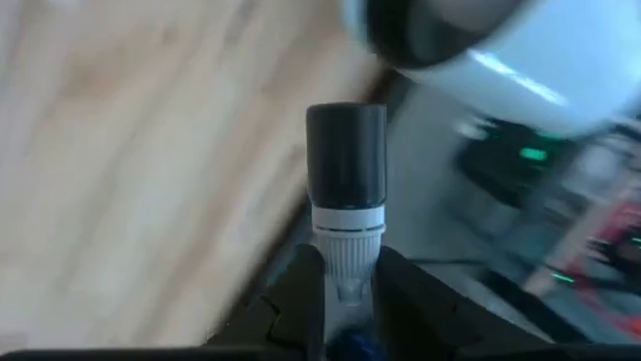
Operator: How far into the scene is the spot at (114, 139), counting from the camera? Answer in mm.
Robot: Somewhere near 233mm.
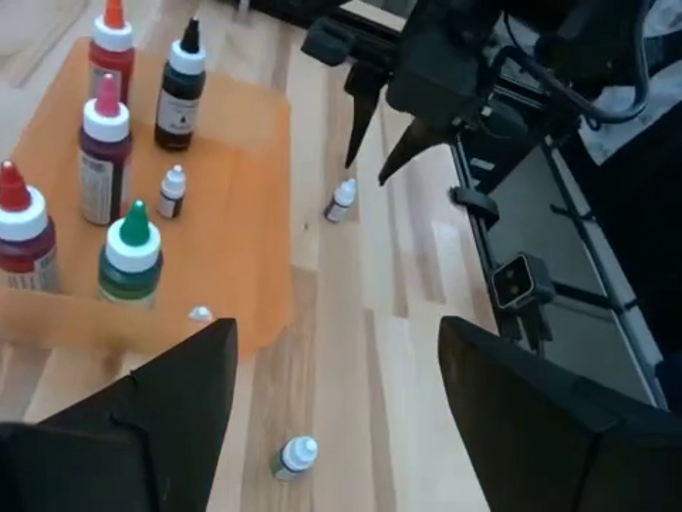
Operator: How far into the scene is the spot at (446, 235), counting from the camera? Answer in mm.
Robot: Somewhere near 514mm.
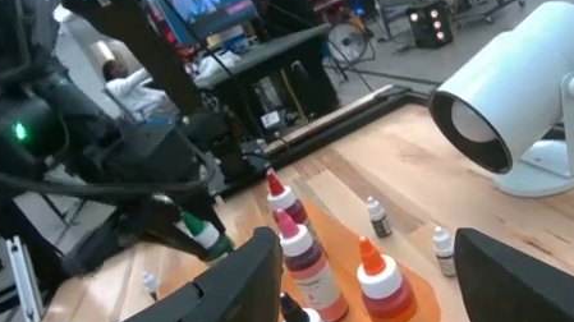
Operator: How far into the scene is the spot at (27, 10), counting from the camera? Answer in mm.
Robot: Somewhere near 332mm.
